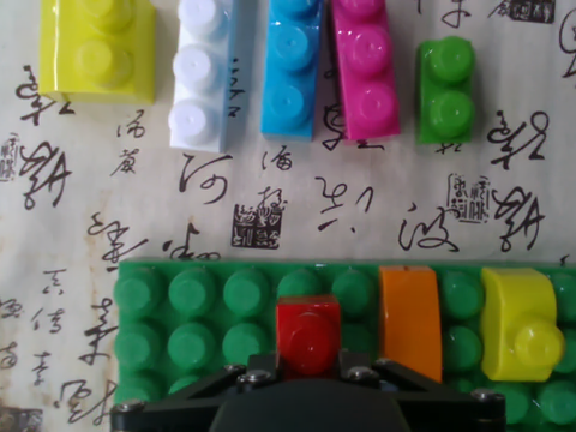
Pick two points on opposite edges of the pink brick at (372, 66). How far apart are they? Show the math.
Actual span: about 3.0 cm
Edges: (339, 70), (391, 65)
Span in the image = sqrt((391 - 339)^2 + (70 - 65)^2) = 52 px
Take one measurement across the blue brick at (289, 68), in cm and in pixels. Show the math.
Actual span: about 3.0 cm
Edges: (266, 67), (317, 71)
Span in the image = sqrt((317 - 266)^2 + (71 - 67)^2) = 51 px
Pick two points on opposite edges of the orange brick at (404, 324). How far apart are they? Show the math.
Actual span: about 3.3 cm
Edges: (381, 324), (439, 324)
Span in the image = 439 - 381 = 58 px
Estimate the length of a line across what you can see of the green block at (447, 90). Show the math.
Actual span: about 3.2 cm
Edges: (417, 90), (471, 90)
Span in the image = 471 - 417 = 54 px
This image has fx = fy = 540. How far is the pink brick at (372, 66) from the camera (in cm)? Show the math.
Depth = focal length * actual span / span in the image = 540 * 3.0 / 52 = 31.2 cm
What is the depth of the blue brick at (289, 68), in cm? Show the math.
Depth = focal length * actual span / span in the image = 540 * 3.0 / 51 = 31.8 cm
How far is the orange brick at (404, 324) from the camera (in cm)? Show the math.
Depth = focal length * actual span / span in the image = 540 * 3.3 / 58 = 30.7 cm
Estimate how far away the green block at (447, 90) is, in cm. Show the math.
Depth = focal length * actual span / span in the image = 540 * 3.2 / 54 = 32.0 cm
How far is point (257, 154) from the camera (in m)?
0.35
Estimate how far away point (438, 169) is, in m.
0.35
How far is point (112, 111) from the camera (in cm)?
34.9
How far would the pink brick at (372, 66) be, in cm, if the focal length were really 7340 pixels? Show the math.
Depth = focal length * actual span / span in the image = 7340 * 3.0 / 52 = 423.5 cm
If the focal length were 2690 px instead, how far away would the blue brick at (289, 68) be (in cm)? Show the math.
Depth = focal length * actual span / span in the image = 2690 * 3.0 / 51 = 158.2 cm
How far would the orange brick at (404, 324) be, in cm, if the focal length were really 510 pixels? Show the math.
Depth = focal length * actual span / span in the image = 510 * 3.3 / 58 = 29.0 cm
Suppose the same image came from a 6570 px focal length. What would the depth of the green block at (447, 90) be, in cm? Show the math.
Depth = focal length * actual span / span in the image = 6570 * 3.2 / 54 = 389.3 cm
